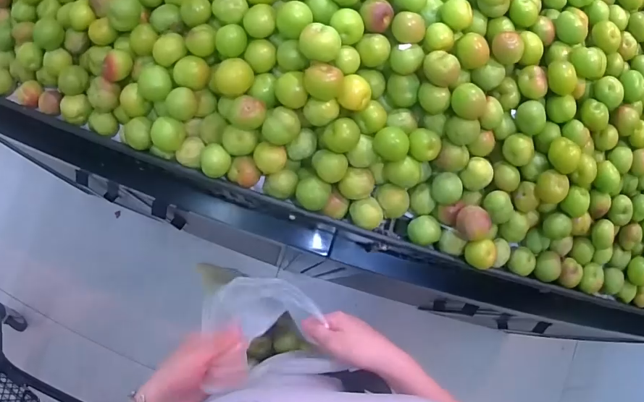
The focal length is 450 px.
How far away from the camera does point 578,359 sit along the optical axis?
1.328 m

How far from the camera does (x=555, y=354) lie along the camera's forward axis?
135.7 centimetres

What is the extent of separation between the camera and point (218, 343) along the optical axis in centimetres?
39.8

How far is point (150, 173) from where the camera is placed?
594 millimetres

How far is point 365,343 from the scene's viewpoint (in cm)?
46.2

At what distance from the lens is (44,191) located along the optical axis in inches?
49.52

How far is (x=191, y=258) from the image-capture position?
1333 mm

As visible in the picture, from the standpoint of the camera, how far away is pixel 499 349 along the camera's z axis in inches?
56.40

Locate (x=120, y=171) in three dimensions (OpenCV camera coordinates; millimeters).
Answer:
(-297, -39, 611)

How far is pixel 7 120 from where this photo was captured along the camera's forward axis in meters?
0.568
